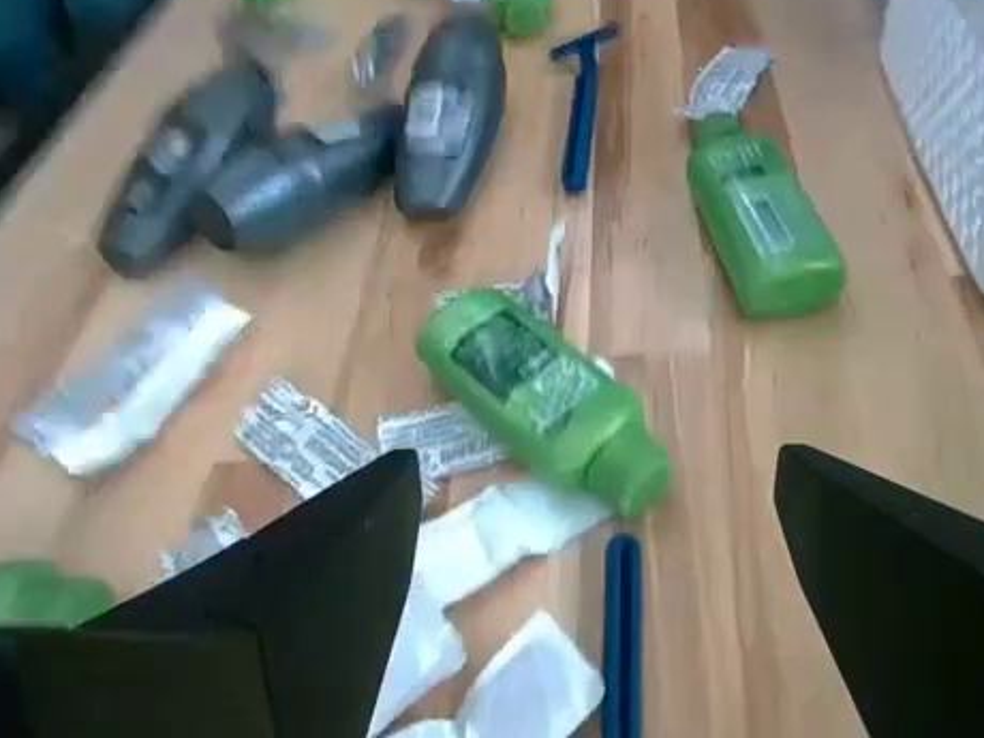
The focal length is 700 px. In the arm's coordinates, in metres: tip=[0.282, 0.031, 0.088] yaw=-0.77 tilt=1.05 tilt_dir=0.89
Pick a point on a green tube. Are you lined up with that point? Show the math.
Green tube: pixel (546, 403)
Where the gripper would land if lowered vertically: (641, 653)
Gap right in the picture ≈ -0.023 m
Gap up in the picture ≈ 0.071 m
Picture right, in the arm's axes = (cos(yaw), sin(yaw)) = (cos(-0.77), sin(-0.77)) = (0.718, -0.696)
Picture up, in the arm's axes = (-sin(yaw), cos(yaw)) = (0.696, 0.718)
Move = gap right × picture right + gap up × picture up = -0.023 × (0.718, -0.696) + 0.071 × (0.696, 0.718) = (0.033, 0.067) m
New position = tip + move = (0.282, 0.031) + (0.033, 0.067) = (0.315, 0.098) m
Distance to move = √(0.033² + 0.067²) = 0.075 m
Lined up (within 0.02 m)? 0.075 ≥ 0.02, so no
